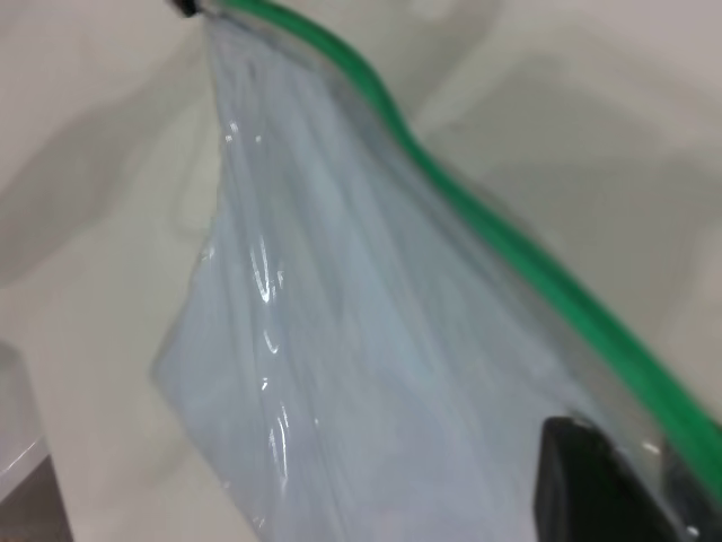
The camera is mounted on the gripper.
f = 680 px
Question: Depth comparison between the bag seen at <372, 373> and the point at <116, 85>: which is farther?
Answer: That's the point at <116, 85>.

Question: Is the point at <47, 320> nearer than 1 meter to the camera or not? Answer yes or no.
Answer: Yes

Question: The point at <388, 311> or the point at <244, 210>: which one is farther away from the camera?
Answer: It would be the point at <244, 210>.

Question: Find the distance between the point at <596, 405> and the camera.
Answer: Its depth is about 0.257 meters.

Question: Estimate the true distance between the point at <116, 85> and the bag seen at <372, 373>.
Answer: Just about 0.343 meters.

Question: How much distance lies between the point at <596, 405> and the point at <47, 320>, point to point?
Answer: About 0.373 meters apart.

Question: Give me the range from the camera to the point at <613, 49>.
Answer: Looks like 0.314 meters.

